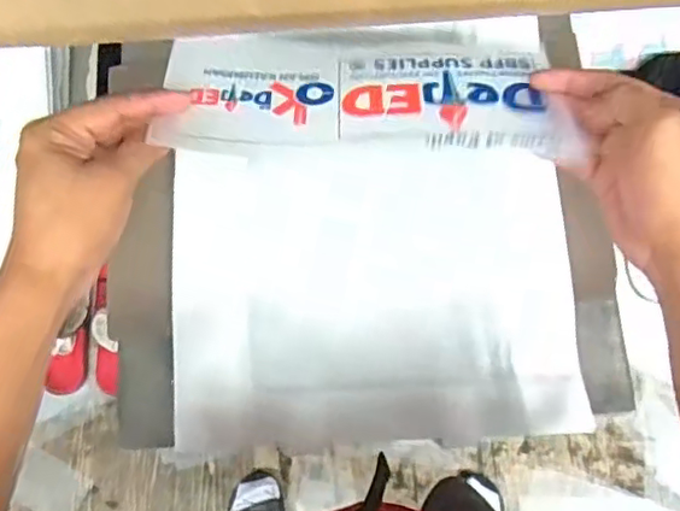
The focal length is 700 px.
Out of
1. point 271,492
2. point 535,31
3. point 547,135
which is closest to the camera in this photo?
point 547,135

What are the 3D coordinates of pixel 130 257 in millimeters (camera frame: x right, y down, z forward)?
(-158, 1, 531)

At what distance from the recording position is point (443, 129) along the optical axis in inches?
16.47

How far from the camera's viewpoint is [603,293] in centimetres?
52.5

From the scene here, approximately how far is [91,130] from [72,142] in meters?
0.014

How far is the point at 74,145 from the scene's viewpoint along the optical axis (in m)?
0.397

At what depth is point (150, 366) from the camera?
1.692ft

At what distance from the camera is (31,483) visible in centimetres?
132.3

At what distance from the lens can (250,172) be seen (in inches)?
20.95

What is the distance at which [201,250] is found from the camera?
0.524 metres

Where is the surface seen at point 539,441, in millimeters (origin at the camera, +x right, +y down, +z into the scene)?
(381, 356, 1342)

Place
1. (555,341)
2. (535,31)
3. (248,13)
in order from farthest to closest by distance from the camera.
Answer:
(535,31), (555,341), (248,13)

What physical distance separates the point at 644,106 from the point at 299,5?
275 mm

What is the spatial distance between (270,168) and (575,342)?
10.27 inches

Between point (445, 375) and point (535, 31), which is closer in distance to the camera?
point (445, 375)

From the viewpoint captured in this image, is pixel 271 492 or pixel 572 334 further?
pixel 271 492

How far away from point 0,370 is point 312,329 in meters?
0.222

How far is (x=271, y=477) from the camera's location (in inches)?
51.21

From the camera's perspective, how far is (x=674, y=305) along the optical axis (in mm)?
385

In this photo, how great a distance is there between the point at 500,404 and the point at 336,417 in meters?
0.118

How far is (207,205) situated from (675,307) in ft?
1.063

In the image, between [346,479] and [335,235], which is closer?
[335,235]

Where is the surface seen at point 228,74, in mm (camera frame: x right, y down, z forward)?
(-73, -119, 460)
